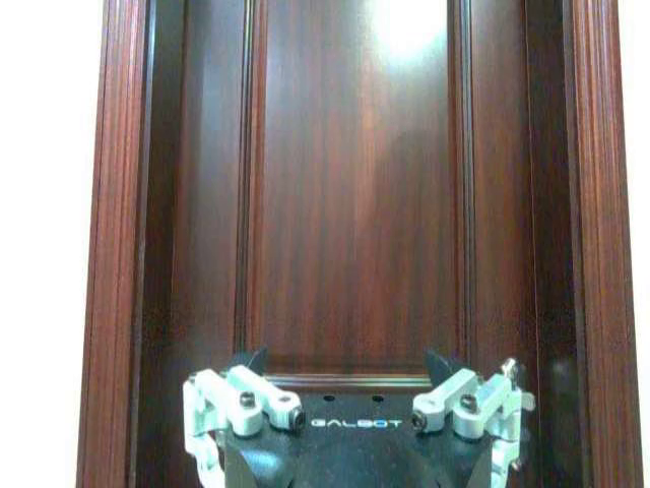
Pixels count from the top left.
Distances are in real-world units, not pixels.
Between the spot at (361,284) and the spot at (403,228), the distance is 111 mm.
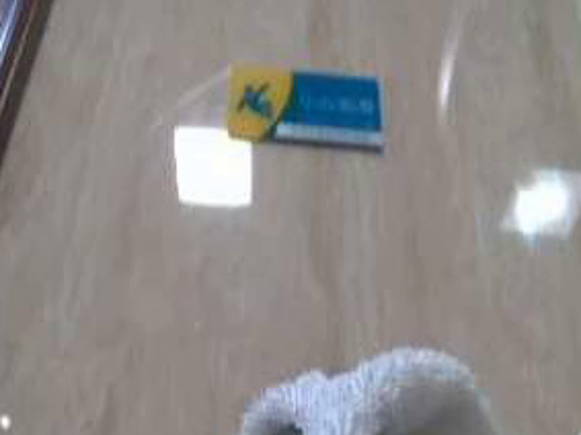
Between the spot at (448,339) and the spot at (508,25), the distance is 264 mm.
